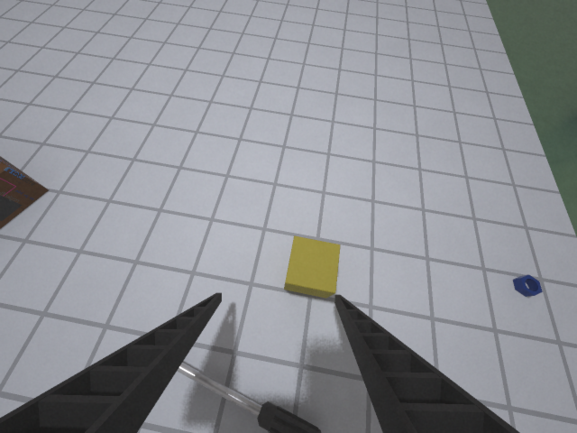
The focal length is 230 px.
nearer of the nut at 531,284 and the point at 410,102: nut at 531,284
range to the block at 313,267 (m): 0.170
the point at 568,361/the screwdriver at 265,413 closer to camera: screwdriver at 265,413
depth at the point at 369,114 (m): 0.294
